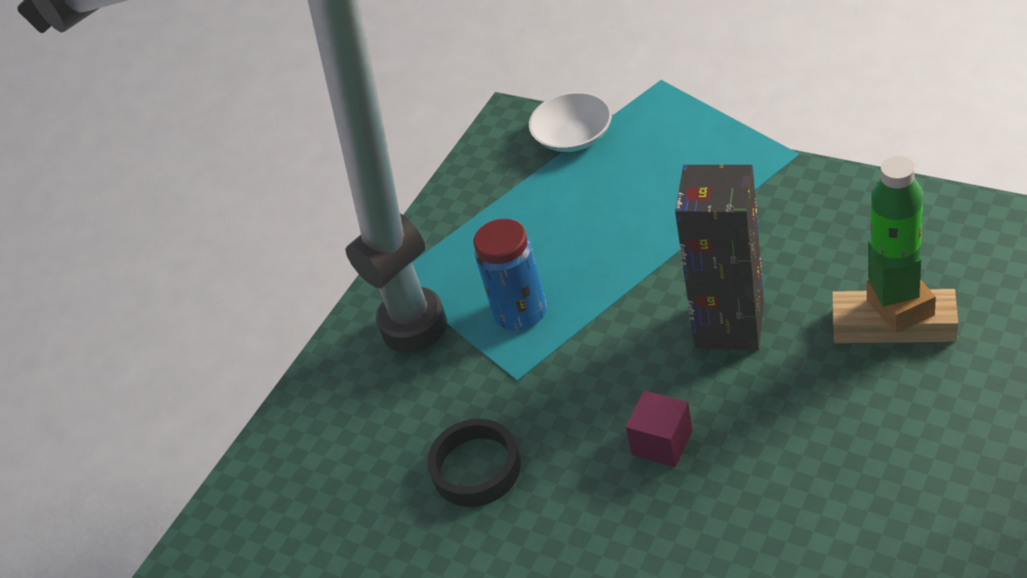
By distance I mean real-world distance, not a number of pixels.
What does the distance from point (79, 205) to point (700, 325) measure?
5.914 feet

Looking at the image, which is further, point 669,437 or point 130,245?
point 130,245

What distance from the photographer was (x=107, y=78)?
3103 mm

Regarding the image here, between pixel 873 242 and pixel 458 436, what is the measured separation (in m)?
0.463

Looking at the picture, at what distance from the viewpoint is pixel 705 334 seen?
1409mm

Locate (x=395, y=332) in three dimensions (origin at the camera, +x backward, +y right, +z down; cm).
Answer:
(-147.9, -13.1, 4.8)

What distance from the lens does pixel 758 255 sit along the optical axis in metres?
1.383

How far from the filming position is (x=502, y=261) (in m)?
1.408

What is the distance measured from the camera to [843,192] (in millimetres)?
1544

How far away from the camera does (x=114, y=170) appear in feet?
9.387

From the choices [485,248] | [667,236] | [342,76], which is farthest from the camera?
[667,236]

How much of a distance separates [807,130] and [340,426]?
4.559ft

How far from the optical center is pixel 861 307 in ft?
4.550

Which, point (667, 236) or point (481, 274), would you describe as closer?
point (481, 274)

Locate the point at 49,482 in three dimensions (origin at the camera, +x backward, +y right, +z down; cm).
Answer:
(-230.2, -80.1, 33.3)

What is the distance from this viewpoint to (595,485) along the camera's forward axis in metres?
1.337

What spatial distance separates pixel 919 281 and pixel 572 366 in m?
0.372
